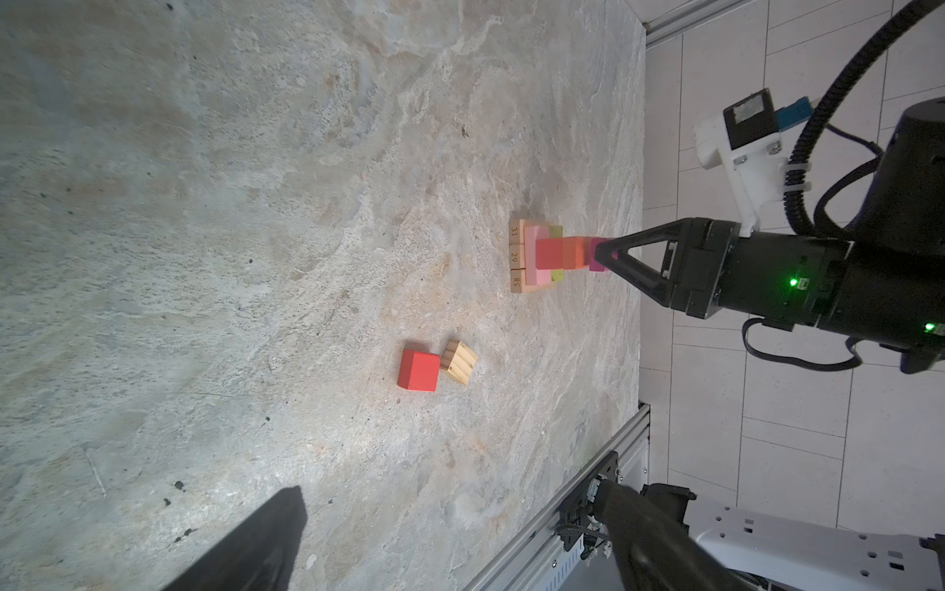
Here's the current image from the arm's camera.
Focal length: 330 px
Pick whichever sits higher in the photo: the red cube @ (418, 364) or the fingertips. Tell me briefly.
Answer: In the photo, the red cube @ (418, 364) appears higher than the fingertips.
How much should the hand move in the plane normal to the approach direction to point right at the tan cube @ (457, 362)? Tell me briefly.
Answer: You'd move 0.5 centimetres right and 8.6 centimetres down.
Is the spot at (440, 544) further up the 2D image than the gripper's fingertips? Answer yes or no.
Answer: No.
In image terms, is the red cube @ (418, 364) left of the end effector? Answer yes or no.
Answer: yes
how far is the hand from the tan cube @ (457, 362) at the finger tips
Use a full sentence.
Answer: Right now, the tan cube @ (457, 362) is 21.1 centimetres from the gripper tips.
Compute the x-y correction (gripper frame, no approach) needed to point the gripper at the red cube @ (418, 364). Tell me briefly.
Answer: The gripper should go 2.8 centimetres left and 6.8 centimetres down.
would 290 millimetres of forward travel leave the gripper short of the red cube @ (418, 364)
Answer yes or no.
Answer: no
